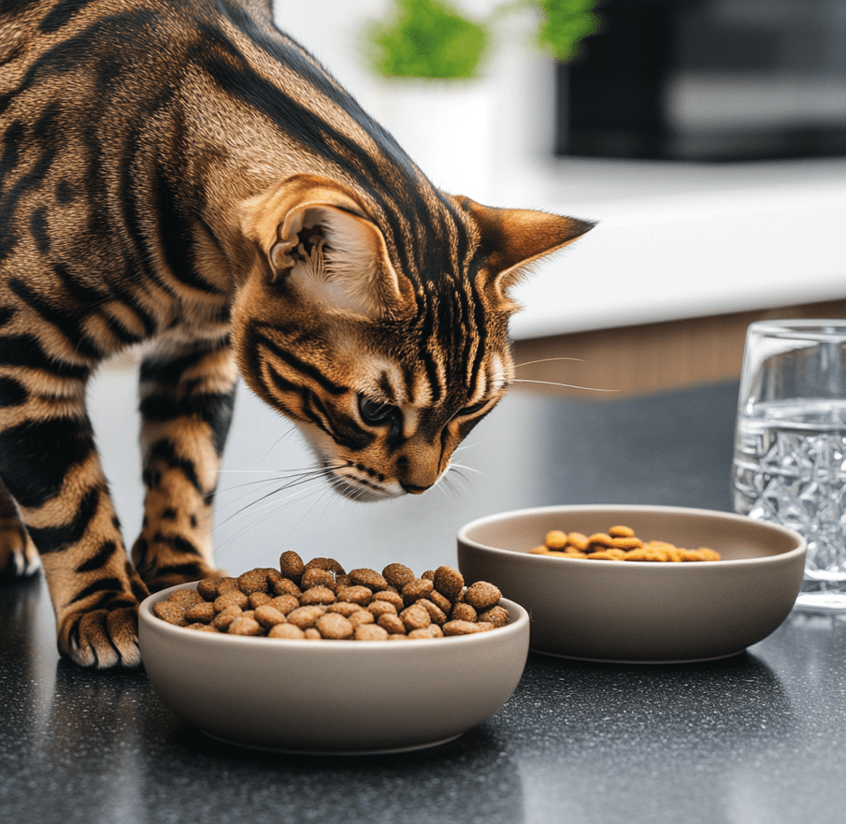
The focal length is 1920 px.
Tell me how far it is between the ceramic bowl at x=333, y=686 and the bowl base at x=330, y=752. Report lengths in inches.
approx. 1.3 in
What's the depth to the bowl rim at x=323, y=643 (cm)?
approx. 70.1 cm
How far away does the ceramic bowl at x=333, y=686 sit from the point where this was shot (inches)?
approx. 27.6 in
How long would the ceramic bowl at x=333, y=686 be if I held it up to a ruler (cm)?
approx. 13.5 cm
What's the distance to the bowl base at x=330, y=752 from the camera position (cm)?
approx. 71.9 cm
